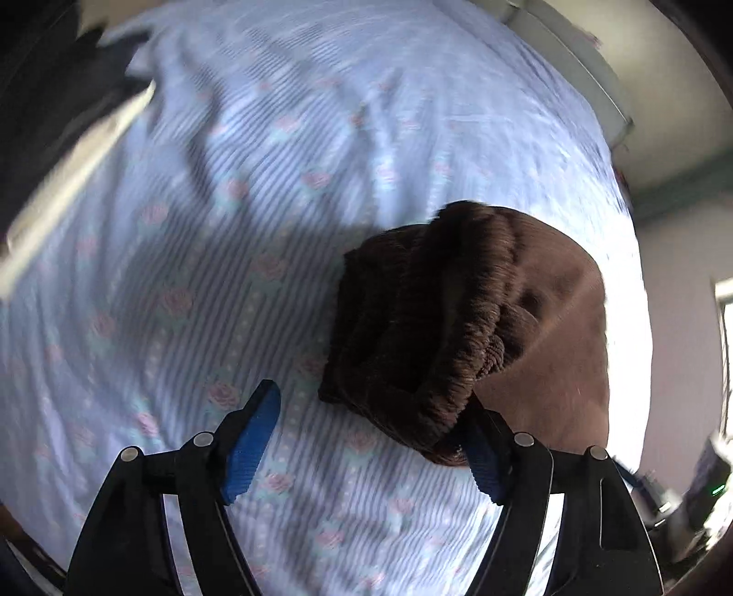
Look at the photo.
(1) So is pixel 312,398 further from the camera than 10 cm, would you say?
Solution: Yes
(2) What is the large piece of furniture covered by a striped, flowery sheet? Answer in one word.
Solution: Bed
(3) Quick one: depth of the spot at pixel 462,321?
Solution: 9.7 cm
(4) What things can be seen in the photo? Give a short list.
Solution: Bed with patterned sheet, folded brown fabric, dark cloth, gripper fingers, wall
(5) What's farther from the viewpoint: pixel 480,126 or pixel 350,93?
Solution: Pixel 480,126
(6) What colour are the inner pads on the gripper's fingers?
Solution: The inner pads are blue.
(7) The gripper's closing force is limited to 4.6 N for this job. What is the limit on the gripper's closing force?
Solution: 4.6 N
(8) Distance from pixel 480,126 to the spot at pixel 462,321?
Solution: 36.4 cm
